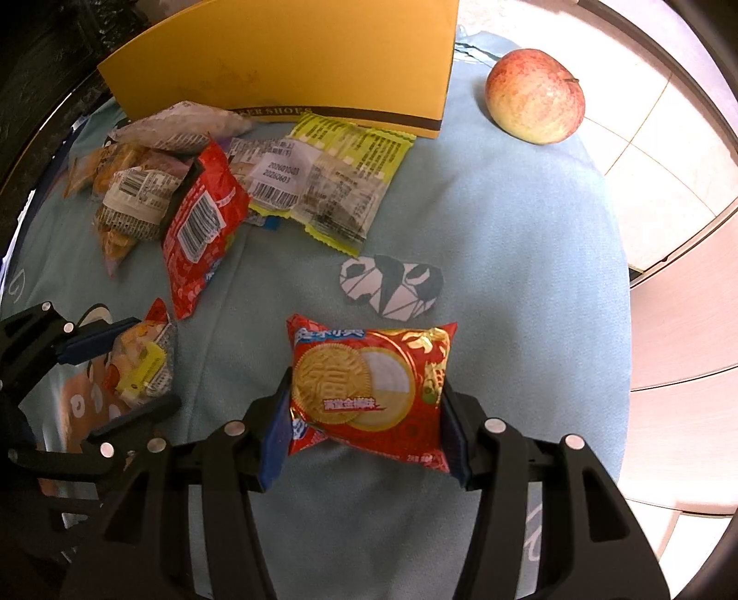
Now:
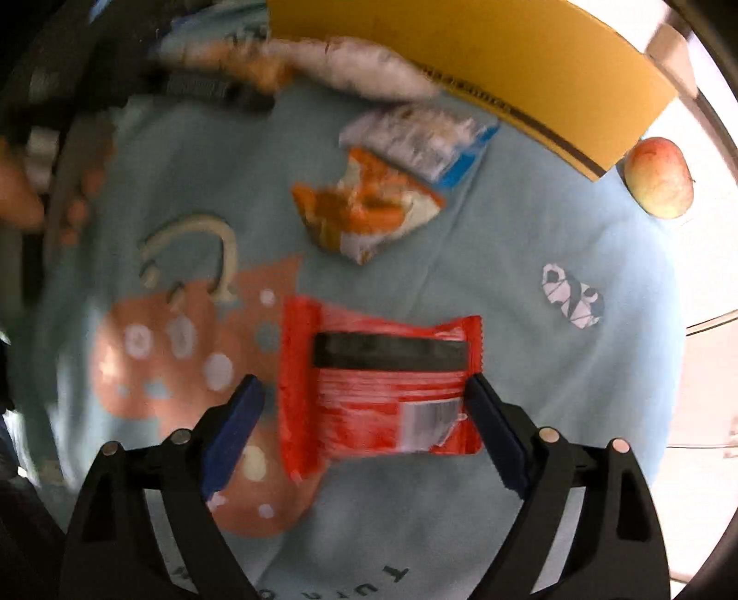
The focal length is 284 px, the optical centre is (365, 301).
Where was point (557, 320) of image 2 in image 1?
[364, 317]
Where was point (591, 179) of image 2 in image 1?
[429, 137]
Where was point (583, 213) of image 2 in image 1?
[412, 179]
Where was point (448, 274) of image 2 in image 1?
[236, 307]
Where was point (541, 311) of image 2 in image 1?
[339, 314]
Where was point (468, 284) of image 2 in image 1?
[254, 310]
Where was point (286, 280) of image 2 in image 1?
hidden
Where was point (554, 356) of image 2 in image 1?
hidden
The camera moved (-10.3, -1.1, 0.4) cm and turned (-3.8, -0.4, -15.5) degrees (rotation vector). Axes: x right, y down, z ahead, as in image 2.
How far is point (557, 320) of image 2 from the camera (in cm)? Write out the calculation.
In image 1: (364, 317)
Lens distortion: too large to triangulate
Estimated depth ~ 12.5 cm
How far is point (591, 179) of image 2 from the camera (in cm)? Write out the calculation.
In image 1: (429, 137)
Lens distortion: too large to triangulate
Estimated depth ~ 15.5 cm
